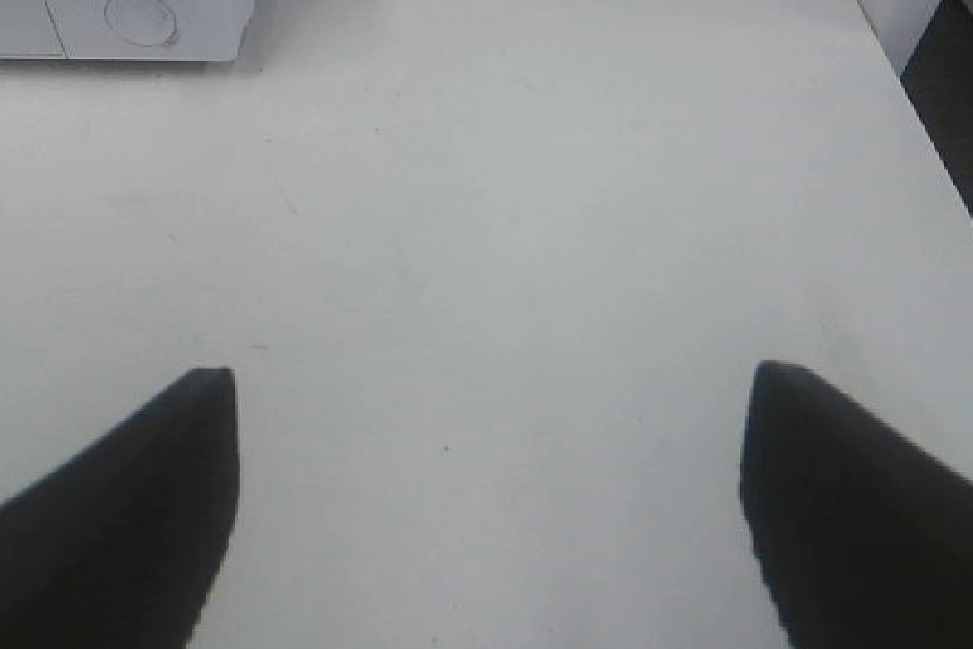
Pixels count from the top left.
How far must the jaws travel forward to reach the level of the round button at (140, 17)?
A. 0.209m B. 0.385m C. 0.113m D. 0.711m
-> B
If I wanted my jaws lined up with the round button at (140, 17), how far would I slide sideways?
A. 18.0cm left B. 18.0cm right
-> A
